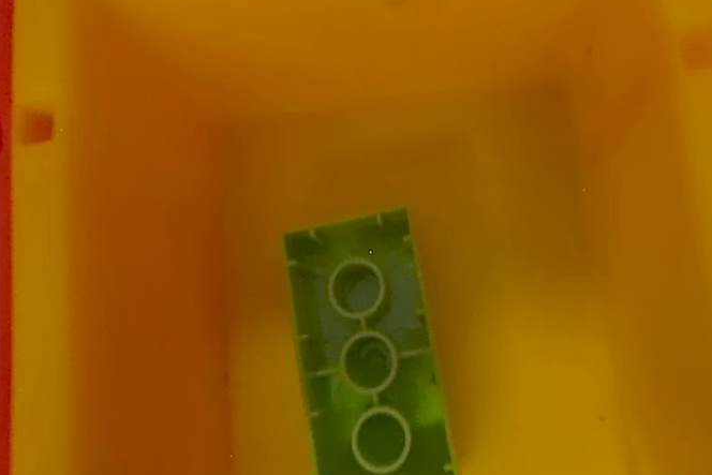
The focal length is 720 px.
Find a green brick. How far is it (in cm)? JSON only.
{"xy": [359, 314], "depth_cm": 16.3}
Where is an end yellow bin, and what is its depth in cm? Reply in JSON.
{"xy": [246, 114], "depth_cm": 19.2}
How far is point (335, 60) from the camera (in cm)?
16.7
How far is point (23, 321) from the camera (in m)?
0.117
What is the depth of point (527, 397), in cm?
18.2
